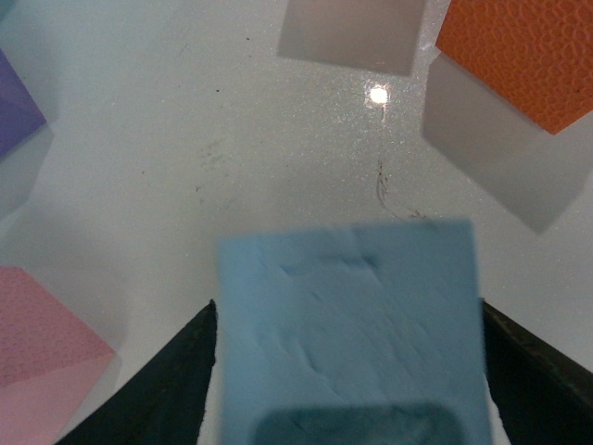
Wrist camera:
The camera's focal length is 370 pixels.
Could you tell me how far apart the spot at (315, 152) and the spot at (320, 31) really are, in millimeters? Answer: It's about 57 millimeters.
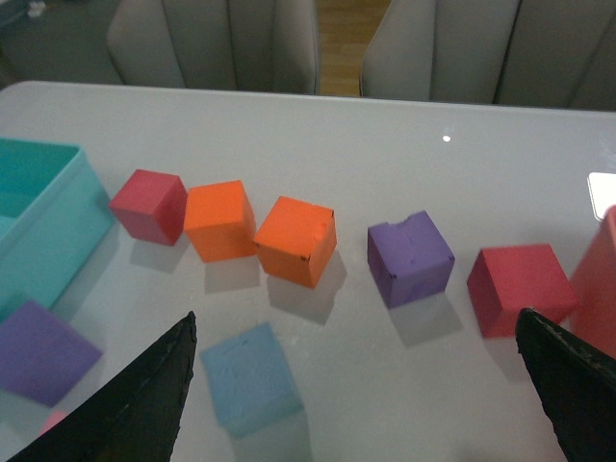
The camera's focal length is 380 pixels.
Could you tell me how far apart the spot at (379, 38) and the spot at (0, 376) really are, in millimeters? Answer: It's about 681 millimeters.
